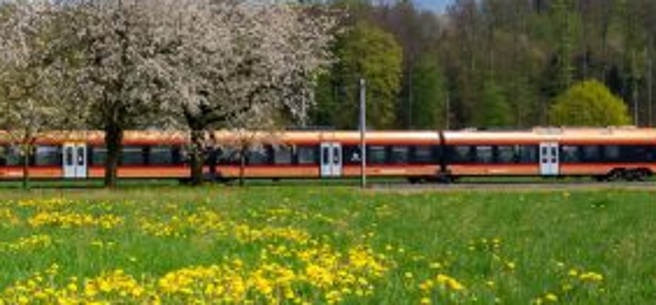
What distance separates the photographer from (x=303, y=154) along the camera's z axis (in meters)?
58.5

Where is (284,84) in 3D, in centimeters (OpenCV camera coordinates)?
(-197, -310, 4801)

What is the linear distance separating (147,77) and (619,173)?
31688 mm

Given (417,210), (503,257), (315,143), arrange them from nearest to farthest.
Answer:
(503,257), (417,210), (315,143)

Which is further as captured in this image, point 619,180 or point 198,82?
point 619,180

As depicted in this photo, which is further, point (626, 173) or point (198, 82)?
point (626, 173)

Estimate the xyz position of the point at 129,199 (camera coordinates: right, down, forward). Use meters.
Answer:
(-4.97, 1.15, 26.47)

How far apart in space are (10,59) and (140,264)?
24133mm

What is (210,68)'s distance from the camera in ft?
148

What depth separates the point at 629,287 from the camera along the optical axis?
9631 mm

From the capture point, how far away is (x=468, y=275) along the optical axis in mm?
10669

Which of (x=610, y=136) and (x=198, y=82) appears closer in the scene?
(x=198, y=82)

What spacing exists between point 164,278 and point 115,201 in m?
15.7

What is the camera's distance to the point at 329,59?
166ft

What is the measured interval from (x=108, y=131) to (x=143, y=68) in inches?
125

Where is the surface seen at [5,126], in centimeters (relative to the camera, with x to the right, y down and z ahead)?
(-1310, -106, 4291)

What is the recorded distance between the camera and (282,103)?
48.6 meters

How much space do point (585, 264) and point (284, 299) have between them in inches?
172

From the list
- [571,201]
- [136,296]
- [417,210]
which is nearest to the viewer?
[136,296]

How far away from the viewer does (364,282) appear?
30.4 feet

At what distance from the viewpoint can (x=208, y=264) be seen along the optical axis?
423 inches

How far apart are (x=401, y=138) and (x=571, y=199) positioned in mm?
32362

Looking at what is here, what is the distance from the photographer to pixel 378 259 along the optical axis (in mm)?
11643
